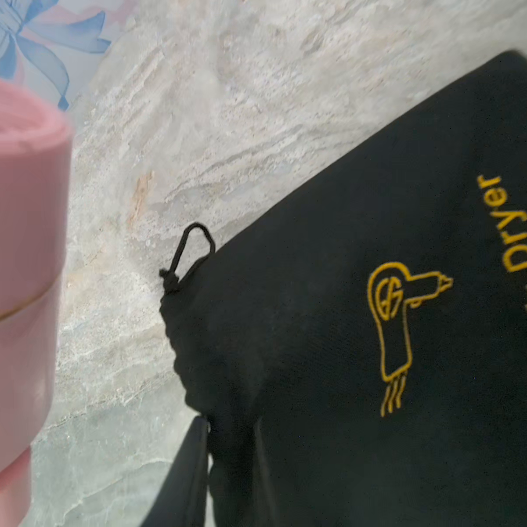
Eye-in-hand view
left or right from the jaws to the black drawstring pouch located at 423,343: right
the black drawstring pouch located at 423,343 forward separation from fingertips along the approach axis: 0.047 m
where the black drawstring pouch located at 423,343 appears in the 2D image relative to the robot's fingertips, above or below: above
